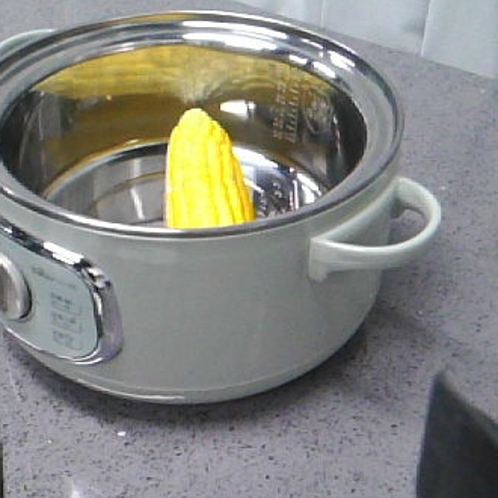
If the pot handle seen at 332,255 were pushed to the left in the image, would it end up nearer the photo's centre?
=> Yes
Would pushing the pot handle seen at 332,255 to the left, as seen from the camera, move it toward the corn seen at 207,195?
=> Yes
